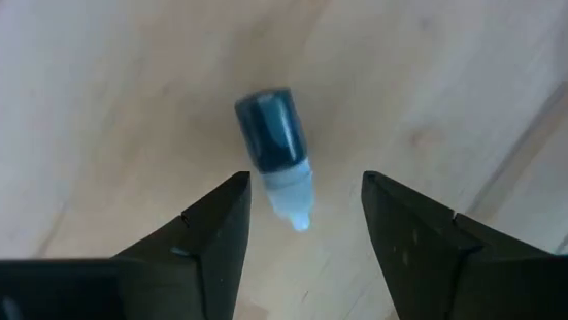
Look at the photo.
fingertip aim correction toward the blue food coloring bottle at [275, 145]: 13 mm to the left, 14 mm up
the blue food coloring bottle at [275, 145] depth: 110 mm
